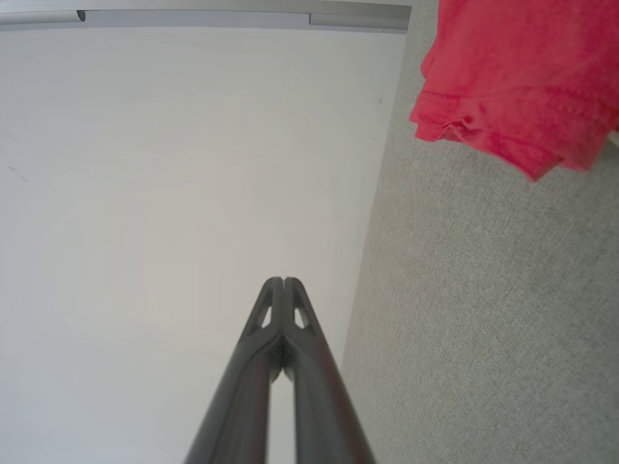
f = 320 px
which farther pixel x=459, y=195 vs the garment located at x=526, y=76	pixel x=459, y=195
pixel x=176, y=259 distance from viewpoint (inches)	25.7
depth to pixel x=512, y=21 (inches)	5.2
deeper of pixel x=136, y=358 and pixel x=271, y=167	pixel x=136, y=358
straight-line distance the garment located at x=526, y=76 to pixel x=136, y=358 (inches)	35.6
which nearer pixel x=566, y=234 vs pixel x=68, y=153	pixel x=566, y=234
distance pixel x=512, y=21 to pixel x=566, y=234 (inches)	3.7
